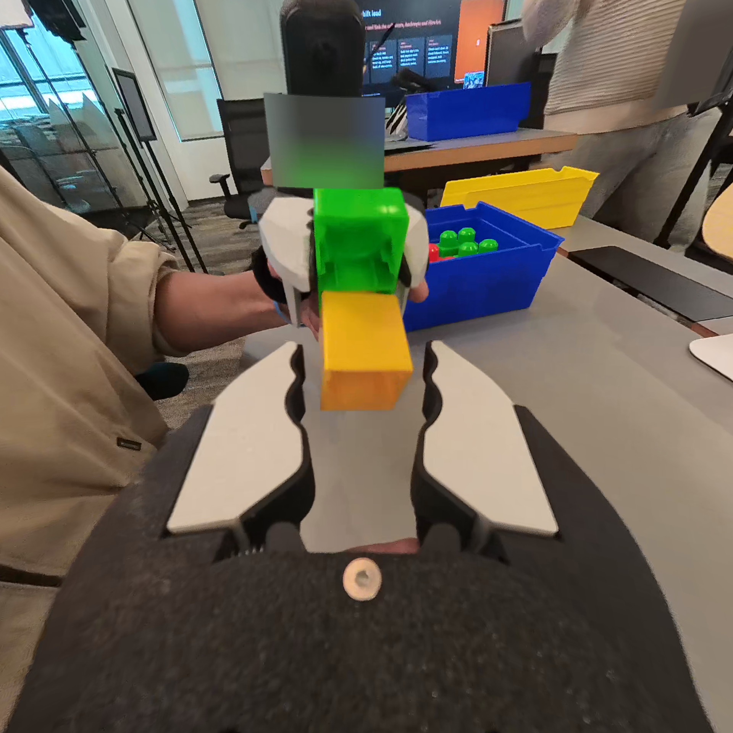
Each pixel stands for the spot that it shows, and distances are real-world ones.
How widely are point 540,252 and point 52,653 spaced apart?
471 millimetres

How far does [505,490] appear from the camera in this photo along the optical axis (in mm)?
67

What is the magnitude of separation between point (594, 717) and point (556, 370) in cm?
37.7

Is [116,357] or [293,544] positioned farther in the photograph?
[116,357]

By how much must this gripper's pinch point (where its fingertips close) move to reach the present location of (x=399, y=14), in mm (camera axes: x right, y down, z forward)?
(304, -3225, 2681)

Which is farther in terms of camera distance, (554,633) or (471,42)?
(471,42)

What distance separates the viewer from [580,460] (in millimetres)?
271

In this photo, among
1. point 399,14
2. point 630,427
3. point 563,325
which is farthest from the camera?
point 399,14

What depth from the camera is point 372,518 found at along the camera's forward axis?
0.248 metres

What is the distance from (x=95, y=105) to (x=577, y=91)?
4.536m

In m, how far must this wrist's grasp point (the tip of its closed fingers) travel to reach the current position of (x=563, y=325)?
0.390

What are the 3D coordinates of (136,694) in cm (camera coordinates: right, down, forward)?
(-2.9, 4.1, 3.8)

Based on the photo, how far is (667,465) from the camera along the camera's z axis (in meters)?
0.261

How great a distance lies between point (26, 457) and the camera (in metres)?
0.213

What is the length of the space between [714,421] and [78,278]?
2.076 ft

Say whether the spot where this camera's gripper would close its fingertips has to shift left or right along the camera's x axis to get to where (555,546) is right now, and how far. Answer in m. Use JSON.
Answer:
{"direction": "right", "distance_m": 0.036}

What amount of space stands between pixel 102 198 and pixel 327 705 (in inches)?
185.84

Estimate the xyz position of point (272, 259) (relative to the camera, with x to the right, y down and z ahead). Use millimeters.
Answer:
(-40, -46, 132)

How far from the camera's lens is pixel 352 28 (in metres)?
0.161

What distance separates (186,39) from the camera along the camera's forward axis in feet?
11.963

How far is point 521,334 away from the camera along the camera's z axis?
1.357 feet

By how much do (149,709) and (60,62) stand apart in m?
5.211

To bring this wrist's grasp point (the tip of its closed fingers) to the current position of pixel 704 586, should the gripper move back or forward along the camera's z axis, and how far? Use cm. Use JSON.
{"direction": "forward", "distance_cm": 5.5}

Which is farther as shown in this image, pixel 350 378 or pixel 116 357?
pixel 116 357

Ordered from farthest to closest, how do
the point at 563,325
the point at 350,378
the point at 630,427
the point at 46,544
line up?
1. the point at 563,325
2. the point at 630,427
3. the point at 46,544
4. the point at 350,378

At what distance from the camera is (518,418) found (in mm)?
86

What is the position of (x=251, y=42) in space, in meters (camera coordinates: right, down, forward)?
(-1.396, -3.925, 3.730)
